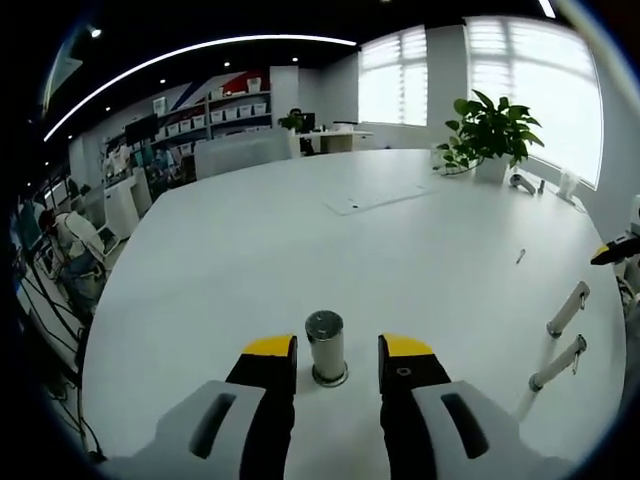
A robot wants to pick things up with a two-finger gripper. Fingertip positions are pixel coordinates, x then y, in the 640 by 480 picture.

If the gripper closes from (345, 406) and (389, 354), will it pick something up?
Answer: No

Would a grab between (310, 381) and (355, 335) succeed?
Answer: Yes

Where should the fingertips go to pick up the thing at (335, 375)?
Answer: [[292, 354], [359, 348]]

